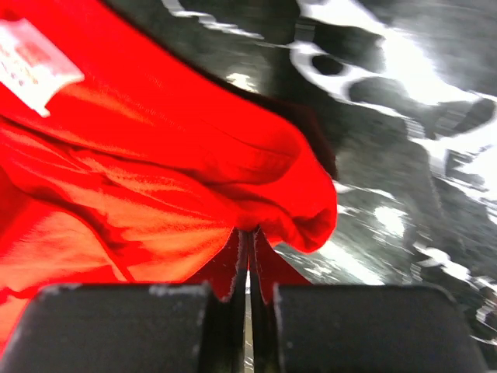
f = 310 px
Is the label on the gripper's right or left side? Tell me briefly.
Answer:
Left.
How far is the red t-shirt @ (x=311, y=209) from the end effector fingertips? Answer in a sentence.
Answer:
The fingertips are 0.033 m from the red t-shirt.
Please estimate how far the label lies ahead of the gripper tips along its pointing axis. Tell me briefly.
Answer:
Something like 0.024 m.
